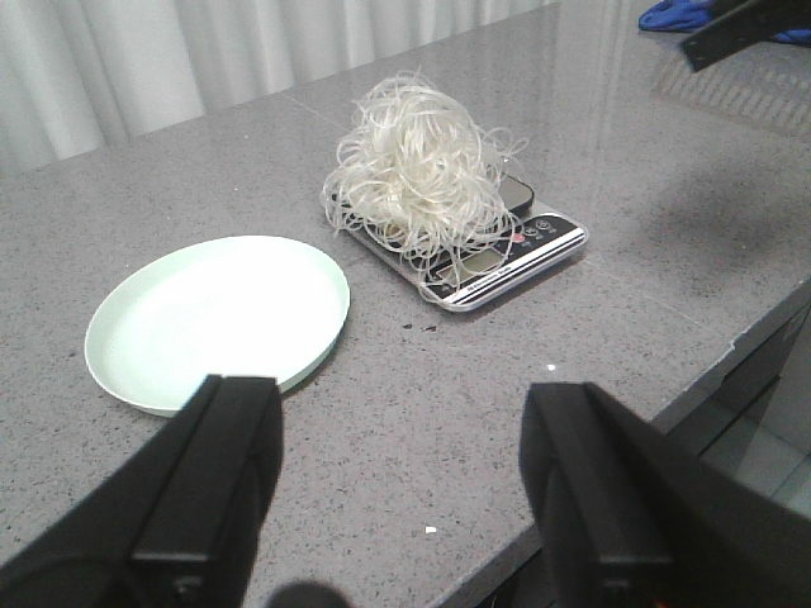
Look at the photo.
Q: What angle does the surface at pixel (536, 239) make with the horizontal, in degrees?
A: 2°
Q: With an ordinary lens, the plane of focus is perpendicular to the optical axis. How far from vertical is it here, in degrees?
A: 40°
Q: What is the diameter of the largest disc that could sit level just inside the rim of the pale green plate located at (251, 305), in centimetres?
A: 17 cm
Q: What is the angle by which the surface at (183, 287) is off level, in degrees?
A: 6°
